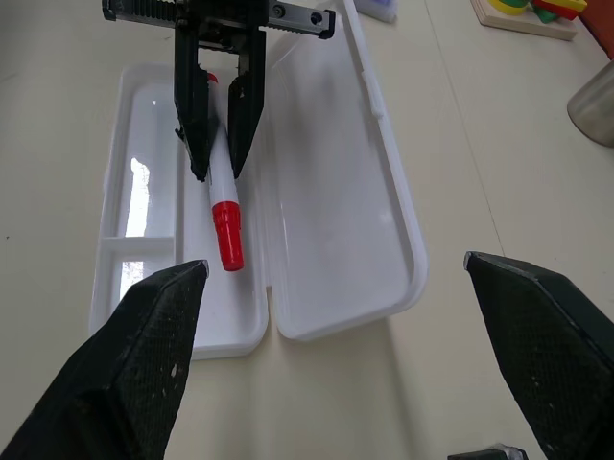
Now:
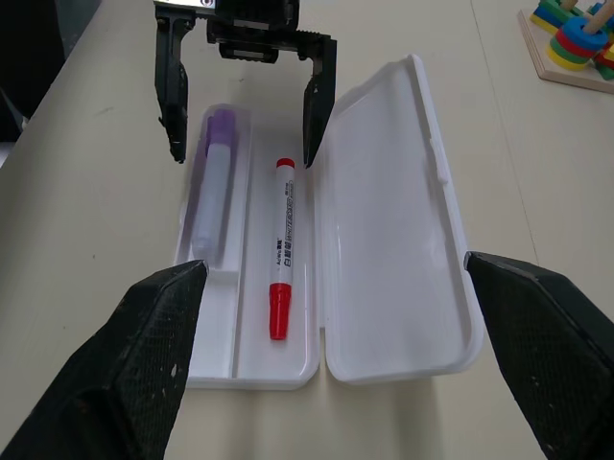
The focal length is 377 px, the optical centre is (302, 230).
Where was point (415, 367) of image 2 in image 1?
[363, 311]
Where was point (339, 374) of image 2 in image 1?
[289, 332]
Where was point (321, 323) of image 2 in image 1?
[268, 282]
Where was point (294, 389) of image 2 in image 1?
[245, 354]
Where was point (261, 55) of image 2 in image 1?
moved
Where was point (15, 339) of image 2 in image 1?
out of view
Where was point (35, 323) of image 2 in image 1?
out of view
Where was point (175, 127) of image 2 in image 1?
moved
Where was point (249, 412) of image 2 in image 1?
[199, 383]
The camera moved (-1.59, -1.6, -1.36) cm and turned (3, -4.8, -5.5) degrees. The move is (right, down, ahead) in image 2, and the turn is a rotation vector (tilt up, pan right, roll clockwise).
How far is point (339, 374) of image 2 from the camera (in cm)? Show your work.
Same point in image 1: (289, 332)
Lens distortion: small
Without the rotation = (289, 332) rotated by (-3, 4.8, 5.5) degrees = (310, 353)
Parallax in x = 310 − 339 = -29 px
Pixels from centre = 310 − 302 = 8 px
Depth = (focal length × move right − pixels from centre × move ahead) ÷ parallax = (377 × (-1.59) − 8 × (-1.36)) ÷ (-29) = (-599.43 − (-10.88)) ÷ (-29) = -588.55 ÷ (-29) = 20.3 cm
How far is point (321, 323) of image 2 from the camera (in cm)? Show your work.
Same point in image 1: (268, 282)
Lens distortion: small
Without the rotation = (268, 282) rotated by (-3, 4.8, 5.5) degrees = (294, 300)
Parallax in x = 294 − 321 = -27 px
Pixels from centre = 294 − 302 = -8 px
Depth = (focal length × move right − pixels from centre × move ahead) ÷ parallax = (377 × (-1.59) − (-8) × (-1.36)) ÷ (-27) = (-599.43 − 10.88) ÷ (-27) = -610.31 ÷ (-27) = 22.6 cm
